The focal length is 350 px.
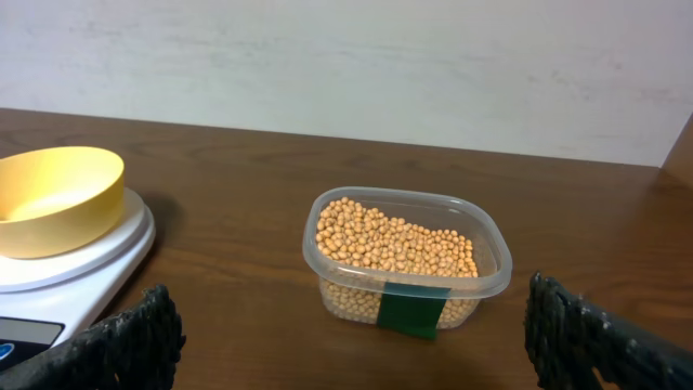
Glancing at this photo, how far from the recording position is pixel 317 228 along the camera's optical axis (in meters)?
0.281

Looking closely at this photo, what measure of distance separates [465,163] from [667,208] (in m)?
0.292

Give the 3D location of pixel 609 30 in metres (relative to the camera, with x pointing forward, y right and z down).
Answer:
(0.529, 0.404, -0.247)

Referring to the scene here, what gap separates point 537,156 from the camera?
2.074 feet

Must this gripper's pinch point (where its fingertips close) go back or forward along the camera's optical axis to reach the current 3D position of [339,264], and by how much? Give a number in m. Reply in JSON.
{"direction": "forward", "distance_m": 0.150}

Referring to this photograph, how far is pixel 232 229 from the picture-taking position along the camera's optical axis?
0.382 meters

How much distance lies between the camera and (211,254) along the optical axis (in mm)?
347

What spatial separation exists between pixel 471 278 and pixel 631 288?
0.796 ft

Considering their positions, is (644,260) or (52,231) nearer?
(52,231)

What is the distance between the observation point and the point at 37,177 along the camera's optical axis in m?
0.318

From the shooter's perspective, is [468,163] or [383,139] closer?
[468,163]

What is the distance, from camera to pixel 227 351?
0.261 meters

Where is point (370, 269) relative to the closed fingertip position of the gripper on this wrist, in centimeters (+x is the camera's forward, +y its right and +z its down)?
(15.1, 2.0, 1.8)

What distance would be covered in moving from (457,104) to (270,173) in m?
0.333

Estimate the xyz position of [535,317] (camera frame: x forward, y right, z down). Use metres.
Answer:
(0.085, 0.047, 0.030)

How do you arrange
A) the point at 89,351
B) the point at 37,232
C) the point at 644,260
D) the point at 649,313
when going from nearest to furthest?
the point at 89,351, the point at 37,232, the point at 649,313, the point at 644,260

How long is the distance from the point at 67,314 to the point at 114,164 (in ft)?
0.428

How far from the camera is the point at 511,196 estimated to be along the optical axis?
50.0 centimetres

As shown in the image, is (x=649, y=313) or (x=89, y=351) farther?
(x=649, y=313)

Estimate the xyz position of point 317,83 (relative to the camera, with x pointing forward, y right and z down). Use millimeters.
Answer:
(575, -41, -179)

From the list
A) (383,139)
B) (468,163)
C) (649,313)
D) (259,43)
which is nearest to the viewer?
(649,313)

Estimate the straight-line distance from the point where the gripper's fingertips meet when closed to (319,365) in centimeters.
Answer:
18.7

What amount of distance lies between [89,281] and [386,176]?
0.369 metres

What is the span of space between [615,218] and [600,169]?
0.168m

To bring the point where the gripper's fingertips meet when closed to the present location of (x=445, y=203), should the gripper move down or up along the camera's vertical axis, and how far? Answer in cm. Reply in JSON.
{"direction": "up", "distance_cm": 2.6}

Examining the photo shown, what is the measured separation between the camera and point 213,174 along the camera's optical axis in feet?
1.565

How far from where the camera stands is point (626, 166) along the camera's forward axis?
2.052 ft
